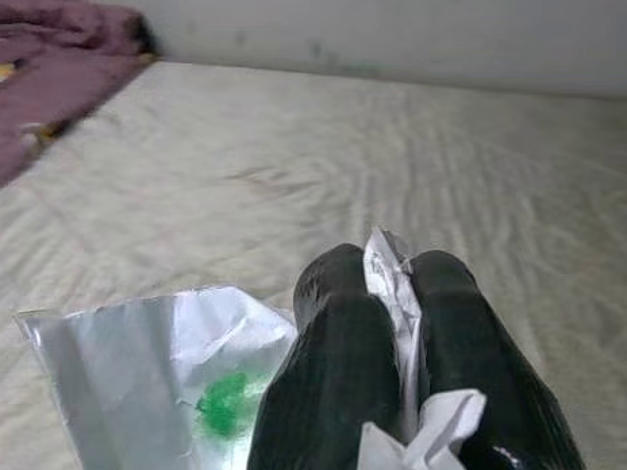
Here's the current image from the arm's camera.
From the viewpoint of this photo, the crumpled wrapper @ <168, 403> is 10.9 cm away.
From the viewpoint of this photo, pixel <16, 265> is 71.0 cm away.
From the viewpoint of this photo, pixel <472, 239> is 78.0 cm away.
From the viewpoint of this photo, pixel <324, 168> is 93.8 cm away.
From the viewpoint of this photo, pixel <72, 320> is 11.6 cm away.
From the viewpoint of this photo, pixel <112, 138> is 100.2 cm away.
